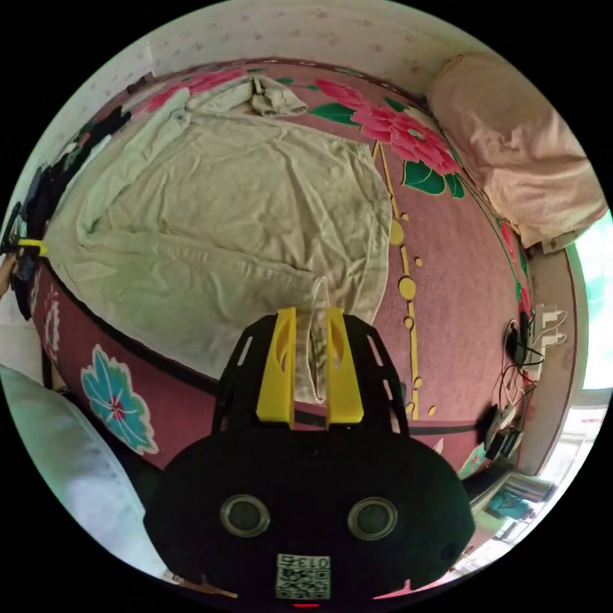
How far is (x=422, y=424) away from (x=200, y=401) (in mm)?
335

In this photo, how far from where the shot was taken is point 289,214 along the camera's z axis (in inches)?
8.60

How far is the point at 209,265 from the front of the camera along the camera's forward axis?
18.4cm

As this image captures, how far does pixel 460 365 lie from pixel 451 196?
414mm

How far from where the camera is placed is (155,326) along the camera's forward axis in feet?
0.569

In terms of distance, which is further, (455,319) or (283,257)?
(455,319)

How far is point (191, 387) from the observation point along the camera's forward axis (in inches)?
7.14

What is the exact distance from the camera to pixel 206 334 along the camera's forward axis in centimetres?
18.2

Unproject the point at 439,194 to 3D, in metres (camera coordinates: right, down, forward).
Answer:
(0.317, -0.283, 0.309)

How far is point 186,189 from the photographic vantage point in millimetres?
201

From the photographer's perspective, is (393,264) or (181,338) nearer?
(181,338)

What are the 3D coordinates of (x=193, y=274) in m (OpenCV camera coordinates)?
(-0.135, -0.043, 0.183)

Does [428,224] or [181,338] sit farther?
[428,224]

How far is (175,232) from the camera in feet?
0.627

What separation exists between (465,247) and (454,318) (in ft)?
0.596

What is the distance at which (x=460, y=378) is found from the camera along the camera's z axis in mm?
249

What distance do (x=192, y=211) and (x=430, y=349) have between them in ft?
1.344

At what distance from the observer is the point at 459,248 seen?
288 millimetres

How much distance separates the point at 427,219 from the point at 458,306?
176 mm

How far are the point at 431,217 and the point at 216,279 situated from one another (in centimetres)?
39.9

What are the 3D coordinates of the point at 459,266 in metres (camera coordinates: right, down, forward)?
(0.303, -0.091, 0.279)
